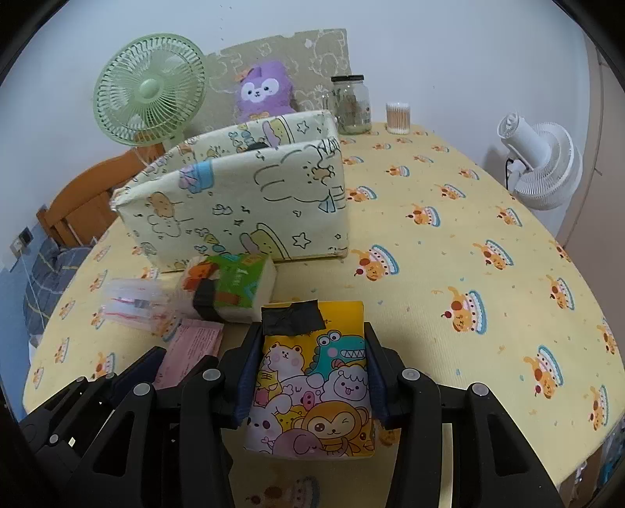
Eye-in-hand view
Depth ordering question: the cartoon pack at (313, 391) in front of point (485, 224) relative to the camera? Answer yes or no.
yes
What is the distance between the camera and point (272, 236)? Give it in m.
Approximately 0.180 m.
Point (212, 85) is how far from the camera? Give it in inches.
Maybe 17.8 in.
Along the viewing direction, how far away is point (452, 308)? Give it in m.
Depth: 0.146 m.
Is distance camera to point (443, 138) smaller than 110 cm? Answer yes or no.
yes
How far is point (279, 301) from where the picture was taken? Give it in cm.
Roughly 17.5 cm.
